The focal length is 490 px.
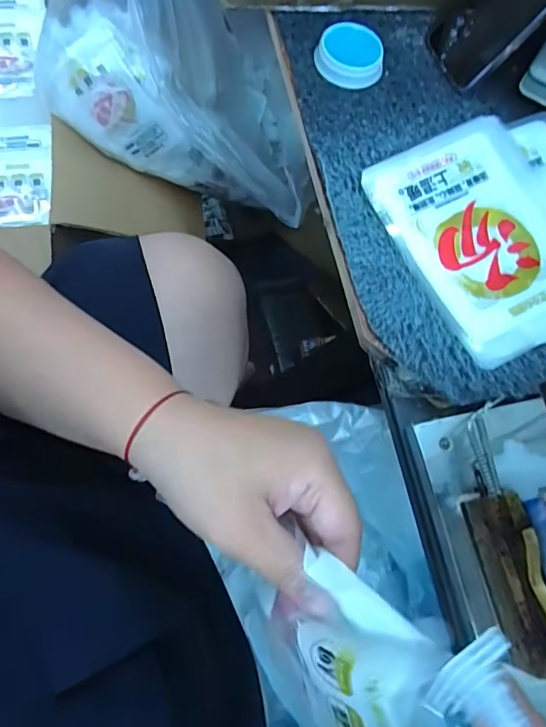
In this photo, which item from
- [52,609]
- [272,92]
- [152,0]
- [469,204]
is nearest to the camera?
[52,609]

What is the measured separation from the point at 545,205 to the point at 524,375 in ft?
0.495

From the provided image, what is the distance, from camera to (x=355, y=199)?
399 millimetres

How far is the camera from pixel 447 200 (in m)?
0.397

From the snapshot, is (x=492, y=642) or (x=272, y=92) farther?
(x=272, y=92)

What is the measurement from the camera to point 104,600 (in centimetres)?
31.1

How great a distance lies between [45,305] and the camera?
0.312 meters

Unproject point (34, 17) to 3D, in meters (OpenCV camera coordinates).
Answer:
(-0.381, -0.557, 0.807)

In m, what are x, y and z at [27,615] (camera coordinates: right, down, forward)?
(-0.128, 0.133, 0.269)

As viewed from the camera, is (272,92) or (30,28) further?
(30,28)

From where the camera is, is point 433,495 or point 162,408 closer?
point 162,408

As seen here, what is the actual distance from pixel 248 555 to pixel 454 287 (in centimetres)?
25.7

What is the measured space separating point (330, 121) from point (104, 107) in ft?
1.212

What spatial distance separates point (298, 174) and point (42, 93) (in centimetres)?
38.1

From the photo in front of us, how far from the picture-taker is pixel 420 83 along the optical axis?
17.53 inches

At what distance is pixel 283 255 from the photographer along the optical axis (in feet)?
3.356

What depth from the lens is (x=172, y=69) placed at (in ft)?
1.958

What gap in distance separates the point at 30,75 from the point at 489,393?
33.52 inches

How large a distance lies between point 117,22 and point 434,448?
0.603 metres

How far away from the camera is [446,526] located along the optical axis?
0.336 metres

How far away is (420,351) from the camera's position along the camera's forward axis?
360mm

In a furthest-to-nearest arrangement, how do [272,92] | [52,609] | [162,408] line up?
[272,92] > [52,609] > [162,408]

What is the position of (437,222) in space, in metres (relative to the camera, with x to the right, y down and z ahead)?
(0.135, -0.115, 0.392)
